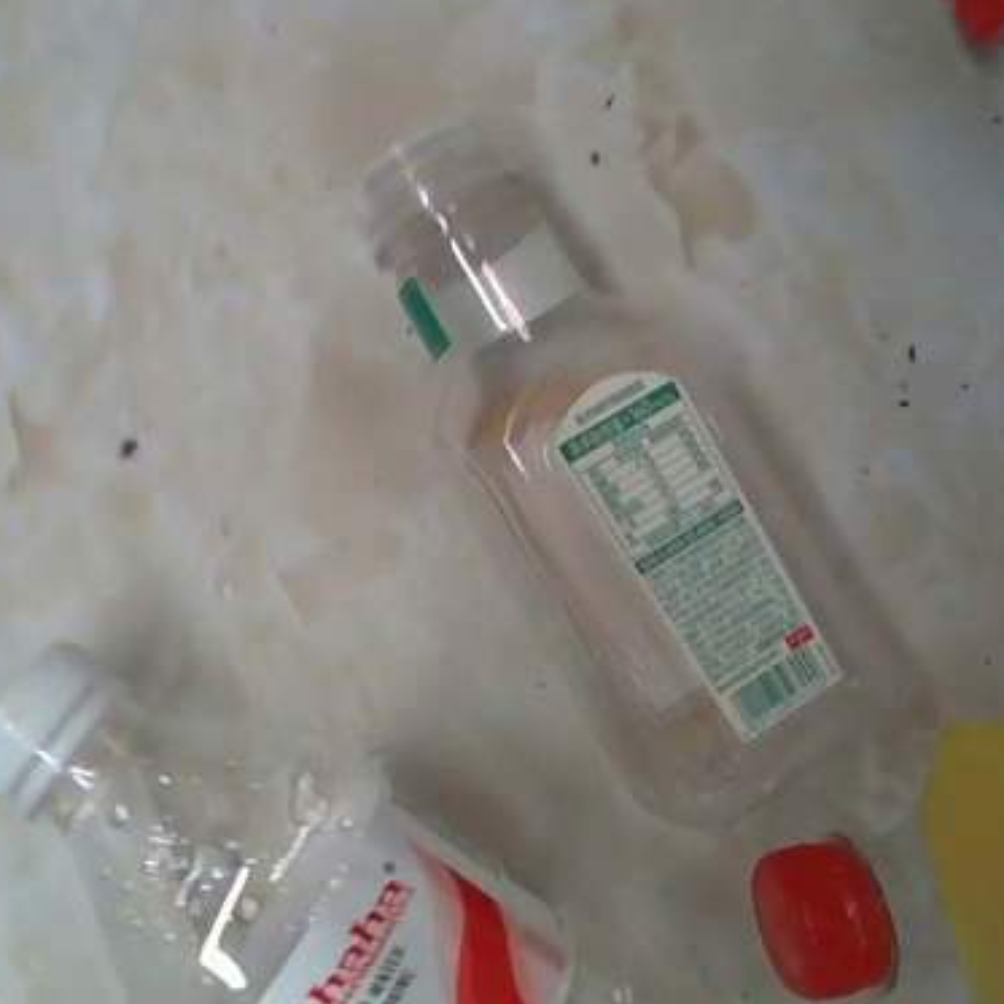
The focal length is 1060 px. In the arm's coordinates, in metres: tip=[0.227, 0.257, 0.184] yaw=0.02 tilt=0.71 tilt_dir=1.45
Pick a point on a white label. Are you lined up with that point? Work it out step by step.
White label: at (639, 450)
Spot straight below the gripper: (358, 695)
Gap right in the picture ≈ 0.055 m
Gap up in the picture ≈ 0.050 m
Picture right, in the arm's axes = (cos(yaw), sin(yaw)) = (cos(0.02), sin(0.02)) = (1.000, 0.020)
Picture up, in the arm's axes = (-sin(yaw), cos(yaw)) = (-0.020, 1.000)
Move = gap right * picture right + gap up * picture up = 0.055 * (1.000, 0.020) + 0.050 * (-0.020, 1.000) = (0.054, 0.051) m
Goal = tip + move = (0.227, 0.257) + (0.054, 0.051) = (0.281, 0.308) m
Length of the move = sqrt(0.054^2 + 0.051^2) = 0.074 m
Lined up (within 0.02 m)? 0.074 >= 0.02, so no
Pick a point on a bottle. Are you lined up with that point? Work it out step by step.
Bottle: at (736, 658)
Spot straight below the gripper: (358, 695)
Gap right in the picture ≈ 0.073 m
Gap up in the picture ≈ 0.008 m
Picture right, in the arm's axes = (cos(yaw), sin(yaw)) = (cos(0.02), sin(0.02)) = (1.000, 0.020)
Picture up, in the arm's axes = (-sin(yaw), cos(yaw)) = (-0.020, 1.000)
Move = gap right * picture right + gap up * picture up = 0.073 * (1.000, 0.020) + 0.008 * (-0.020, 1.000) = (0.073, 0.009) m
Goal = tip + move = (0.227, 0.257) + (0.073, 0.009) = (0.300, 0.266) m
Length of the move = sqrt(0.073^2 + 0.009^2) = 0.074 m
Lined up (within 0.02 m)? 0.074 >= 0.02, so no
